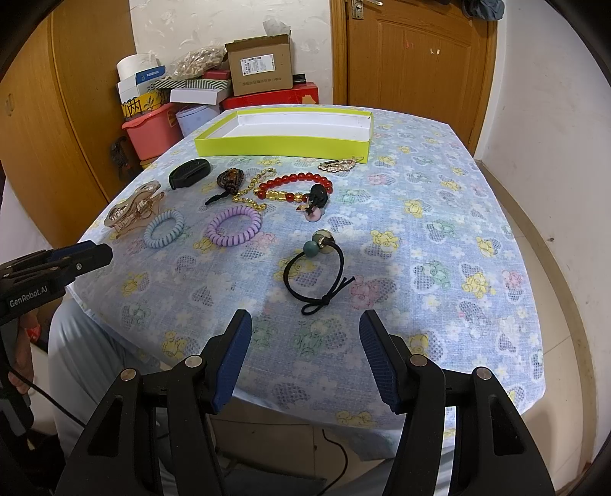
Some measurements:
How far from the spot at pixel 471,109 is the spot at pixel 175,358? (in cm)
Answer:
Roughly 154.8 cm.
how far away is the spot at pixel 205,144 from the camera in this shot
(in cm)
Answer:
Roughly 32.8 cm.
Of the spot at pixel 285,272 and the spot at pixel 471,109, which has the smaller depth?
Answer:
The spot at pixel 285,272.
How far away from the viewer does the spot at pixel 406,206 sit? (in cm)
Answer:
Roughly 23.1 cm.
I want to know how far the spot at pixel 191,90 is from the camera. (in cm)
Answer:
Roughly 65.3 cm.
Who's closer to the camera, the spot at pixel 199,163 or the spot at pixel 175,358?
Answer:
The spot at pixel 175,358.
